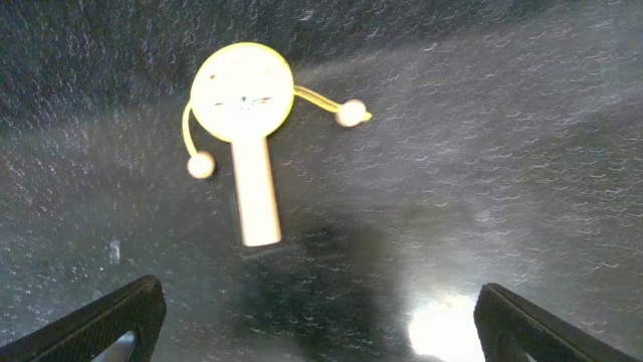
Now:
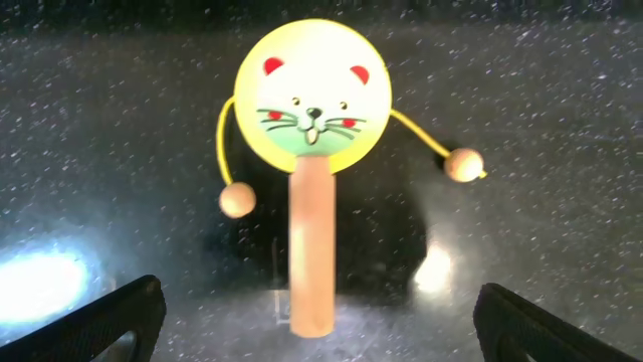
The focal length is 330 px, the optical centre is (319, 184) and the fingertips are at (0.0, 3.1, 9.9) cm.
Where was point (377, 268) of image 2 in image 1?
[312, 202]
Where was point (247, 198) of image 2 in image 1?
[208, 162]
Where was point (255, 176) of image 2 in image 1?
[213, 150]
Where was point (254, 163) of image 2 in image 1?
[211, 142]
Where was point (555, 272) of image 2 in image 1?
[448, 180]
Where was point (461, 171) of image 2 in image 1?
[349, 116]
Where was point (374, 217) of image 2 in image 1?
[301, 165]
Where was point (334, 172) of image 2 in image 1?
[264, 137]
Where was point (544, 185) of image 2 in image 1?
[416, 121]
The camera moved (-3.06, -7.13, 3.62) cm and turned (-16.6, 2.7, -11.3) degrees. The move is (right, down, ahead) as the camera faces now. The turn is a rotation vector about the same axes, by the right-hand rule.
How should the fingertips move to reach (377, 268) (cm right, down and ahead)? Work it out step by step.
In image 1: (312, 202)
Lens distortion: small
Without the rotation = (312, 202) rotated by (16.6, -2.7, 11.3) degrees = (302, 102)
Disparity in y = 102 - 268 = -166 px
Pixels from centre = 102 - 184 = -82 px
Depth = (focal length * move down - pixels from centre * move ahead) / disparity = (330 * (-7.13) - (-82) * 3.62) / (-166) = (-2352.9 - (-296.84)) / (-166) = -2056.06 / (-166) = 12.4 cm
Right of the camera = (x - centre x) * depth / focal length = (377 - 319) * 12.4 / 330 = 2.2 cm
Down from the camera = (y - centre y) * depth / focal length = (268 - 184) * 12.4 / 330 = 3.2 cm
From the fingertips = (right, down, depth) - fingertips = (2.2, 3.2, 12.4) - (0.0, 3.1, 9.9) = (2.2, 0.1, 2.5) cm
Is that point where the fingertips would close? no
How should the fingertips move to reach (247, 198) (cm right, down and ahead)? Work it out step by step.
In image 1: (208, 162)
Lens distortion: small
Without the rotation = (208, 162) rotated by (16.6, -2.7, 11.3) degrees = (198, 35)
Disparity in y = 35 - 198 = -163 px
Pixels from centre = 35 - 184 = -149 px
Depth = (focal length * move down - pixels from centre * move ahead) / disparity = (330 * (-7.13) - (-149) * 3.62) / (-163) = (-2352.9 - (-539.38)) / (-163) = -1813.52 / (-163) = 11.1 cm
Right of the camera = (x - centre x) * depth / focal length = (247 - 319) * 11.1 / 330 = -2.4 cm
Down from the camera = (y - centre y) * depth / focal length = (198 - 184) * 11.1 / 330 = 0.5 cm
From the fingertips = (right, down, depth) - fingertips = (-2.4, 0.5, 11.1) - (0.0, 3.1, 9.9) = (-2.4, -2.6, 1.2) cm
Is that point where the fingertips would close? no
